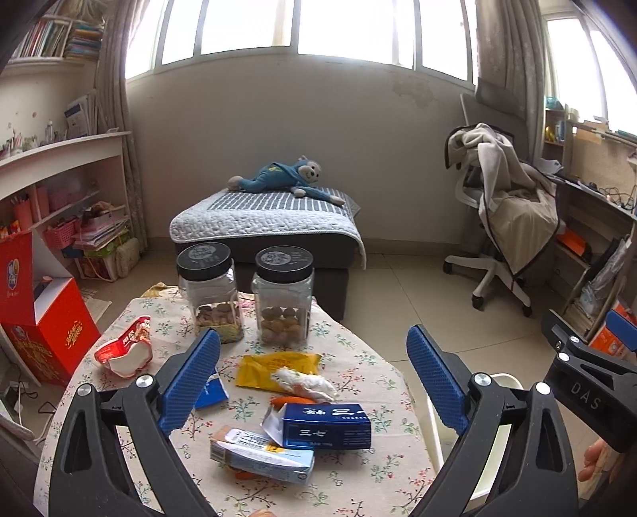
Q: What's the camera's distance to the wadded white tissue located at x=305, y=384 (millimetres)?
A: ~315 mm
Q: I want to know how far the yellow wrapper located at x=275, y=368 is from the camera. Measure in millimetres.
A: ~354 mm
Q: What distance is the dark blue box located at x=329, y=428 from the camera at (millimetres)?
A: ~237 mm
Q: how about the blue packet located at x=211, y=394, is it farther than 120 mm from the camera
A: Yes
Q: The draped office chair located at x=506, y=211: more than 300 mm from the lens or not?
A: Yes
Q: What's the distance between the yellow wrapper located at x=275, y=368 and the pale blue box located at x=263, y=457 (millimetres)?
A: ~161 mm
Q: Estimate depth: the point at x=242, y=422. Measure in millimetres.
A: ~280 mm
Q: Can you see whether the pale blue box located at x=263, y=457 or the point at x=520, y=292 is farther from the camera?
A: The point at x=520, y=292
